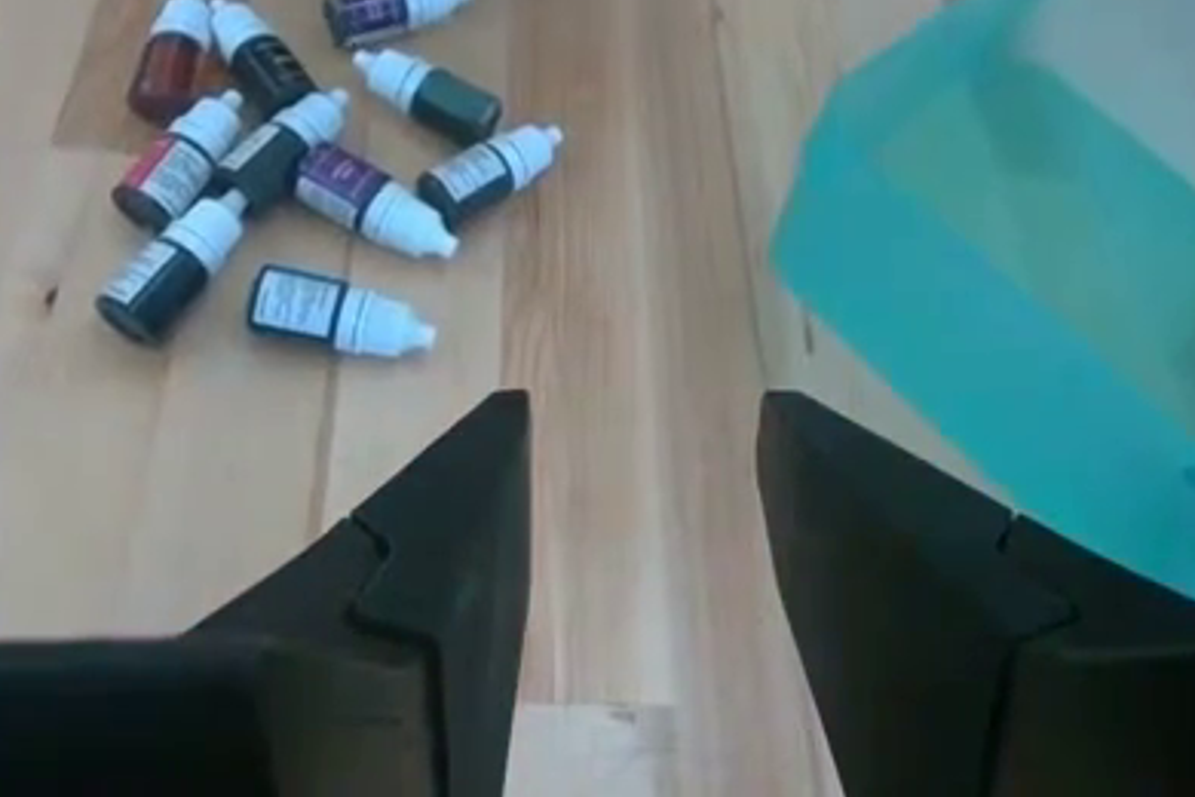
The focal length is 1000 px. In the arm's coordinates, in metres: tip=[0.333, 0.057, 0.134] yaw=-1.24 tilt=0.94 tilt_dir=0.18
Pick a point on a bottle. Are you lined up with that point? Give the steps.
Bottle: at (421, 87)
Spot straight below the gripper: (468, 674)
Gap right in the picture ≈ -0.024 m
Gap up in the picture ≈ 0.164 m
Picture right, in the arm's axes = (cos(yaw), sin(yaw)) = (cos(-1.24), sin(-1.24)) = (0.325, -0.946)
Picture up, in the arm's axes = (-sin(yaw), cos(yaw)) = (0.946, 0.325)
Move = gap right × picture right + gap up × picture up = -0.024 × (0.325, -0.946) + 0.164 × (0.946, 0.325) = (0.147, 0.076) m
Target = tip + move = (0.333, 0.057) + (0.147, 0.076) = (0.480, 0.133) m
Distance to move = √(0.147² + 0.076²) = 0.165 m
Lined up (within 0.02 m)? 0.165 ≥ 0.02, so no
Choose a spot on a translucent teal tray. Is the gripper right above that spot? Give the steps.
Translucent teal tray: at (1116, 130)
Spot straight below the gripper: (468, 674)
Gap right in the picture ≈ 0.238 m
Gap up in the picture ≈ 0.201 m
Picture right, in the arm's axes = (cos(yaw), sin(yaw)) = (cos(-1.24), sin(-1.24)) = (0.325, -0.946)
Picture up, in the arm's axes = (-sin(yaw), cos(yaw)) = (0.946, 0.325)
Move = gap right × picture right + gap up × picture up = 0.238 × (0.325, -0.946) + 0.201 × (0.946, 0.325) = (0.267, -0.160) m
Target = tip + move = (0.333, 0.057) + (0.267, -0.160) = (0.600, -0.103) m
Distance to move = √(0.267² + (-0.160)²) = 0.311 m
Lined up (within 0.02 m)? 0.311 ≥ 0.02, so no
